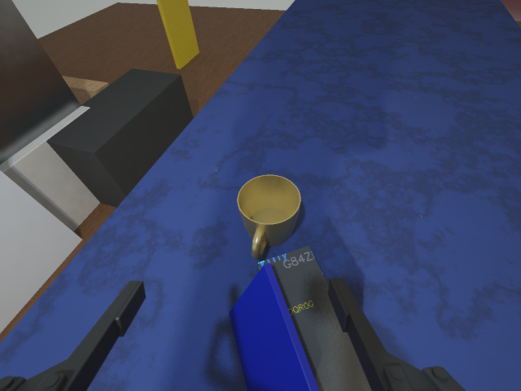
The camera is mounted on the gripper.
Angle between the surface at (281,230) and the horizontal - 86°
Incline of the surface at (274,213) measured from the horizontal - 0°
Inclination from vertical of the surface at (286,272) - 90°
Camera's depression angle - 51°
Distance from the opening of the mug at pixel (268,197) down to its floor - 0.063 m
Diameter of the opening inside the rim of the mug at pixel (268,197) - 0.076 m
